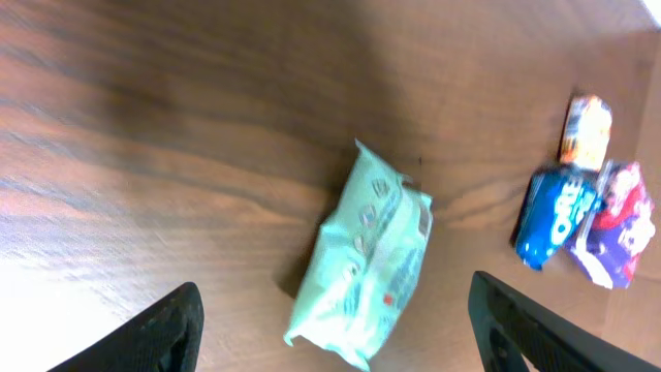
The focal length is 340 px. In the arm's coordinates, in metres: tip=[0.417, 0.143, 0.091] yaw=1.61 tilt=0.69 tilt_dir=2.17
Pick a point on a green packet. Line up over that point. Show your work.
Green packet: pixel (364, 270)
Where the gripper would land: (221, 237)
Gap right in the image ≈ 0.070 m
Gap up in the image ≈ -0.022 m
Image right, in the arm's axes = (cos(yaw), sin(yaw)) = (cos(1.61), sin(1.61)) = (-0.039, 0.999)
Image up, in the arm's axes = (-sin(yaw), cos(yaw)) = (-0.999, -0.039)
Move = gap right · image right + gap up · image up = 0.070 · (-0.039, 0.999) + (-0.022) · (-0.999, -0.039) = (0.019, 0.071) m
New position = tip + move = (0.417, 0.143) + (0.019, 0.071) = (0.436, 0.214) m
Length of the move = √(0.019² + 0.071²) = 0.073 m
Lined up before the move (within 0.02 m)? 0.073 ≥ 0.02, so no
